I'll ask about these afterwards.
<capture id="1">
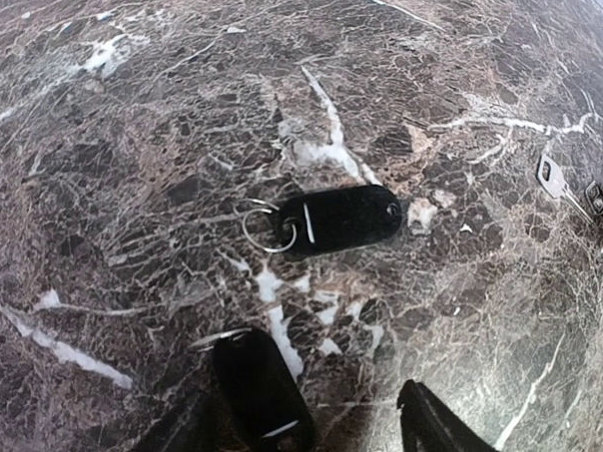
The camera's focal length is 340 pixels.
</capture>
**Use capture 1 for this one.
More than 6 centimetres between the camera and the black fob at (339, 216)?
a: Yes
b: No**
a

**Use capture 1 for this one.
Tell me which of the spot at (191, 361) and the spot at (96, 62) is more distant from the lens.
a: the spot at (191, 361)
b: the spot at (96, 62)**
b

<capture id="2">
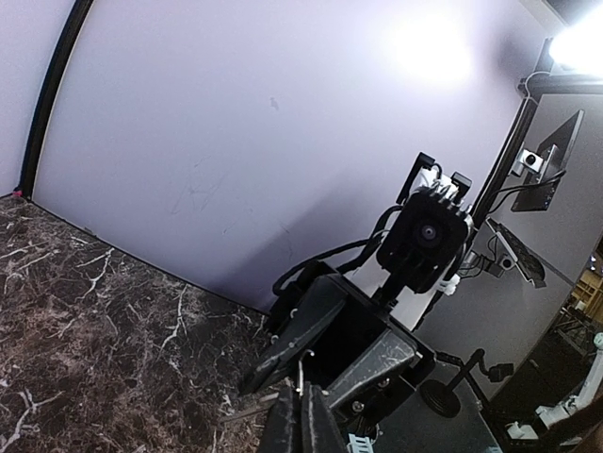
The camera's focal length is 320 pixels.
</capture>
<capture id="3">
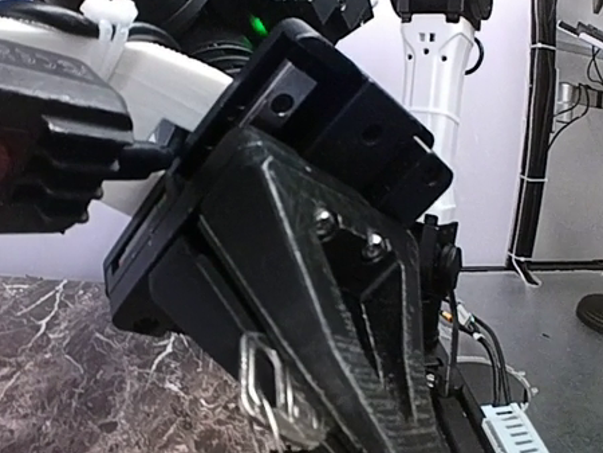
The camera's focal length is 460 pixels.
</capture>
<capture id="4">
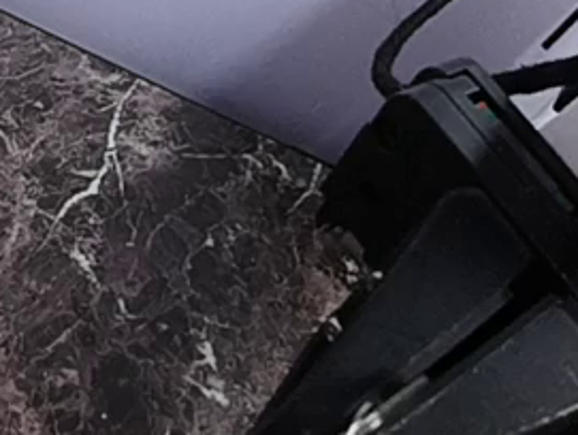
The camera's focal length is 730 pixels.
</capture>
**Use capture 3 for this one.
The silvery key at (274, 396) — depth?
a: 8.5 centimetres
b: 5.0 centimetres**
a

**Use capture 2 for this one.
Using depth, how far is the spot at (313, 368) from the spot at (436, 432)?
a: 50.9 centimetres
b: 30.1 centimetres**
a

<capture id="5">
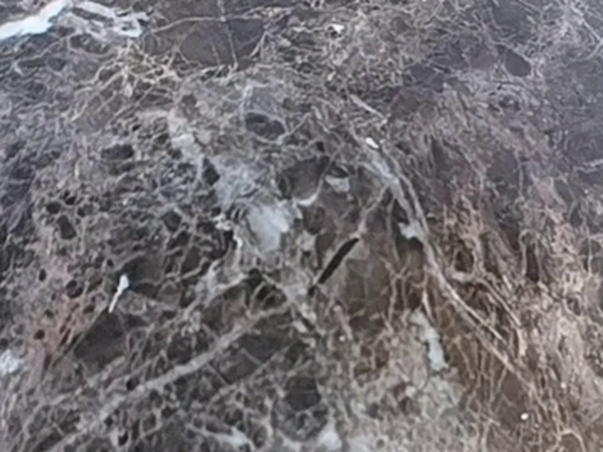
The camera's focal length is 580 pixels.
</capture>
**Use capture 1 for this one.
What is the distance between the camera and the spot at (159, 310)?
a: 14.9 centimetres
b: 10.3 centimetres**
b

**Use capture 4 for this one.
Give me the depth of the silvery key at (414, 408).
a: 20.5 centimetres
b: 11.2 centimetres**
b

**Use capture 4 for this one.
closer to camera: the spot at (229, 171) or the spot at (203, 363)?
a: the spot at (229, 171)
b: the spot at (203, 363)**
b

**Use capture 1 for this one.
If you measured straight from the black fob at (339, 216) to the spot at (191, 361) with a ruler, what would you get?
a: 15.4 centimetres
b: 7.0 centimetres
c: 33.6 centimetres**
b

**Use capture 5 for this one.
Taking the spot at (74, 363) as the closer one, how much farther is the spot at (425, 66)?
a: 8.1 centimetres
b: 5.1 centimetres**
a

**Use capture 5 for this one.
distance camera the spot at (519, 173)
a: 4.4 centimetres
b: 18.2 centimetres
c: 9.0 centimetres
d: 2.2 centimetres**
b

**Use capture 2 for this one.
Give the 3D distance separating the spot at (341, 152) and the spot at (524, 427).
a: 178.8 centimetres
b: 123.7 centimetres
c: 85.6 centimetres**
c

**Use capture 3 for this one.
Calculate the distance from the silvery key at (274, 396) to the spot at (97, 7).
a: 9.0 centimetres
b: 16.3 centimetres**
a

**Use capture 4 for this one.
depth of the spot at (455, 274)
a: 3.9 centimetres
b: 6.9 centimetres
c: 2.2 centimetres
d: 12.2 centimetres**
d

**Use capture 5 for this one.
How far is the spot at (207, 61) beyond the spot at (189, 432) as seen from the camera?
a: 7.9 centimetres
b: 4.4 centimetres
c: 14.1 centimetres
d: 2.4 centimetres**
b

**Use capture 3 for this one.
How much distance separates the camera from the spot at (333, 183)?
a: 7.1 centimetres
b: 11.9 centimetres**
b

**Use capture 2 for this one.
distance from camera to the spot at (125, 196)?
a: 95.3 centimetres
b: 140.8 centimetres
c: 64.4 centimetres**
c

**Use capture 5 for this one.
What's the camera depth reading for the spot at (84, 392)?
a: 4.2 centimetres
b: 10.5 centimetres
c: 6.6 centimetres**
b

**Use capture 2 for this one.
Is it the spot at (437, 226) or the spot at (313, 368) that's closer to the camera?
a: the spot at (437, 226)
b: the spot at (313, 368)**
a

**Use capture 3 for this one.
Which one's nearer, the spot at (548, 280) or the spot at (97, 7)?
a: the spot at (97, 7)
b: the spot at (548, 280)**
a

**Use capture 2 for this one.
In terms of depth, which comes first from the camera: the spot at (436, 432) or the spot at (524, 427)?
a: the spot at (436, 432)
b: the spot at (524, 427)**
a

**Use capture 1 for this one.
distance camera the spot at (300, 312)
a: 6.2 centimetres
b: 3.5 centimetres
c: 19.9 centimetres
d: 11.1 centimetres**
d

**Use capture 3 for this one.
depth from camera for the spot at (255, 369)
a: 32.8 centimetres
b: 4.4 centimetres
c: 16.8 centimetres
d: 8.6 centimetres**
d

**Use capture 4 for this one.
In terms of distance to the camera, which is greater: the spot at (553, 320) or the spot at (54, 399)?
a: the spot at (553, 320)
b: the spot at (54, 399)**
b

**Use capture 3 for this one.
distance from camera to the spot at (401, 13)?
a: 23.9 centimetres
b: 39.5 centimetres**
b

